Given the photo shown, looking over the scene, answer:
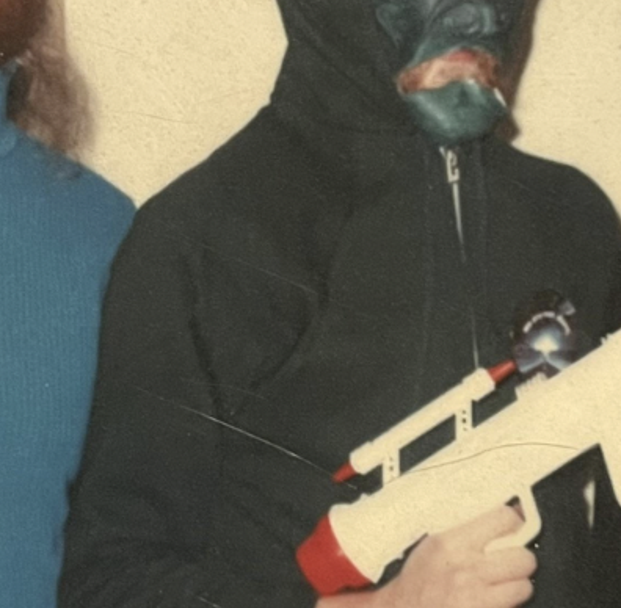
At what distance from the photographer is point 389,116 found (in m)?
1.32

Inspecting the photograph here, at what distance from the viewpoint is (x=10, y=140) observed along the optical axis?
1383 millimetres

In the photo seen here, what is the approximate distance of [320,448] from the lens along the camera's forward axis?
4.34ft

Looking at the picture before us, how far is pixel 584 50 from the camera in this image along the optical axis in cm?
141

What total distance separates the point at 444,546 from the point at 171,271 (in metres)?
0.34

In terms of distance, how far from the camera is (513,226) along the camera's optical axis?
4.43 feet

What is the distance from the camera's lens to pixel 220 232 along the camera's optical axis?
1.34 m

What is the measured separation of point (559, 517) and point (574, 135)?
357 millimetres

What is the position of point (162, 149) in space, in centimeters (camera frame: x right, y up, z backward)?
(-14, 15, -142)

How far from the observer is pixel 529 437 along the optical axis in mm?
1283

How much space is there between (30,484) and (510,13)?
1.98ft

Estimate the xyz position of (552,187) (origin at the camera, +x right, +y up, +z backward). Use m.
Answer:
(0.23, 0.11, -1.38)

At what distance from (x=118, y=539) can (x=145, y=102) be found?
1.34 ft

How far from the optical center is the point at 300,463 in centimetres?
132

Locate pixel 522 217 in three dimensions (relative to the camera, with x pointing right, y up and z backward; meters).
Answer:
(0.19, 0.08, -1.36)

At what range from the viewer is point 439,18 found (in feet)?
4.20

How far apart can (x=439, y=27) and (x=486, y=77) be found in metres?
0.07

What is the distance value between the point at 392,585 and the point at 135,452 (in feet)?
0.82
